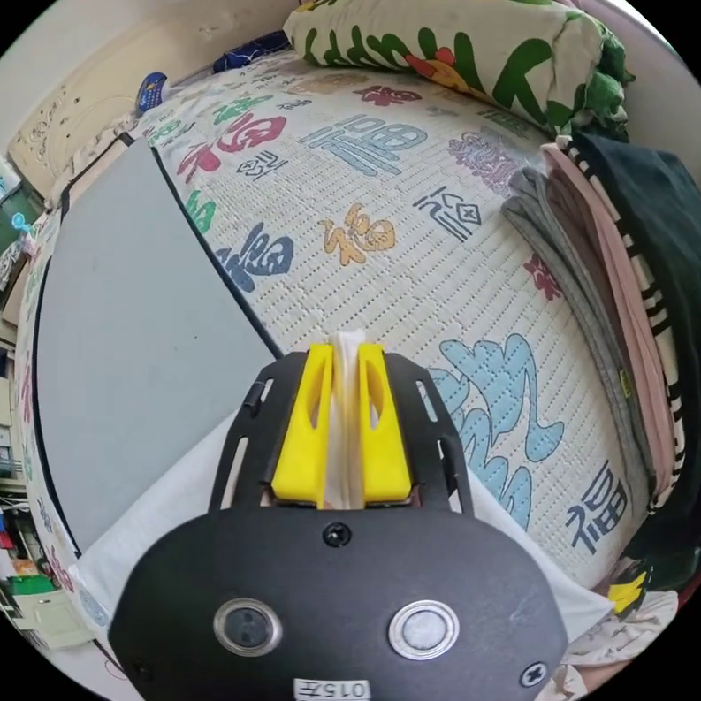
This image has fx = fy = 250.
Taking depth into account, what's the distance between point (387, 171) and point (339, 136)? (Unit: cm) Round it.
Roughly 14 cm
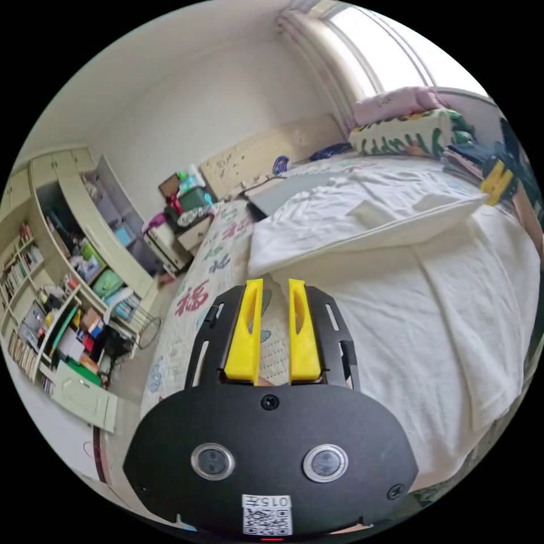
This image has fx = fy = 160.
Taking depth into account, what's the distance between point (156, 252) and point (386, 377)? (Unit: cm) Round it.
Roughly 284 cm
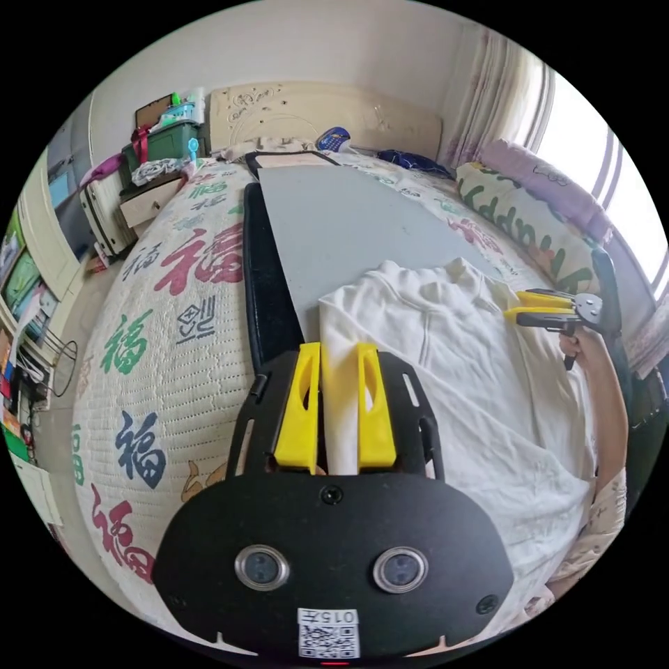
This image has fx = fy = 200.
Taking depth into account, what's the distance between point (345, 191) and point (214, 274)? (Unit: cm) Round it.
Roughly 53 cm
